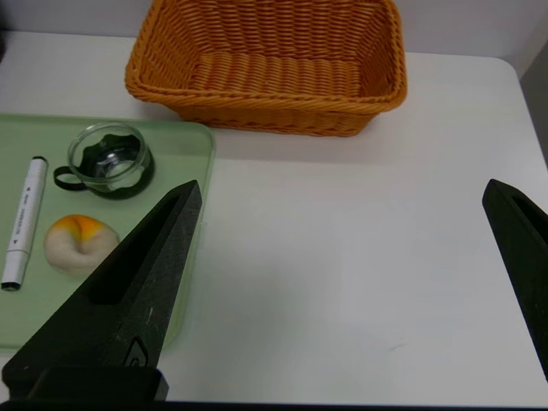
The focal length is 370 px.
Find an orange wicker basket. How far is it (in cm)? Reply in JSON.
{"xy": [281, 66], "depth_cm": 49.2}
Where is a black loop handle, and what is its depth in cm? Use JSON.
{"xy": [63, 170], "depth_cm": 37.1}
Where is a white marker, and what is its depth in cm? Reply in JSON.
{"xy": [25, 221], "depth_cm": 37.4}
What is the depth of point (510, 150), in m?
0.456
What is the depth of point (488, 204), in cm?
11.4
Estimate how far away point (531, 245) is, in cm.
9.0
